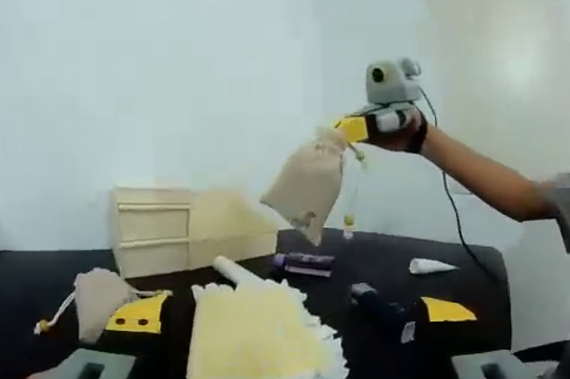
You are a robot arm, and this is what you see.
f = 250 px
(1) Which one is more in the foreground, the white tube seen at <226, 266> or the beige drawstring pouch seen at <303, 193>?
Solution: The beige drawstring pouch.
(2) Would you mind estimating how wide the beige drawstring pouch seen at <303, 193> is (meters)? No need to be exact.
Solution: 0.07m.
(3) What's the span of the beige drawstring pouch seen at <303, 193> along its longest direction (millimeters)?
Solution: 109mm.
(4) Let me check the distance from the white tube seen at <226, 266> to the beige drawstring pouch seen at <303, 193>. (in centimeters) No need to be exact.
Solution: 21cm.
